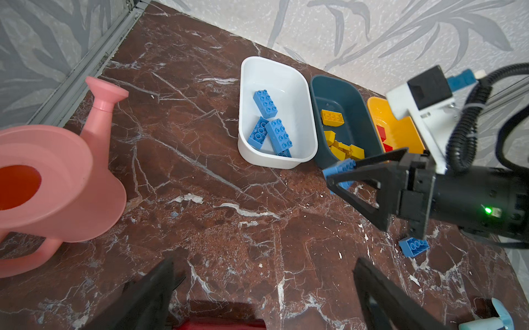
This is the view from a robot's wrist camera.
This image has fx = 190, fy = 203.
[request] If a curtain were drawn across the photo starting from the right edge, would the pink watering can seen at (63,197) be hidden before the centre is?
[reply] no
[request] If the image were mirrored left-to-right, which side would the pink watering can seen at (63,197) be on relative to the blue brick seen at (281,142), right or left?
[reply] right
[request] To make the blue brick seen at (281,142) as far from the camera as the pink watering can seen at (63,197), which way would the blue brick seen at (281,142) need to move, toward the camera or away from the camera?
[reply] toward the camera
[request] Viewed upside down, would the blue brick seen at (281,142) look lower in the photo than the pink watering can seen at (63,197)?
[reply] yes
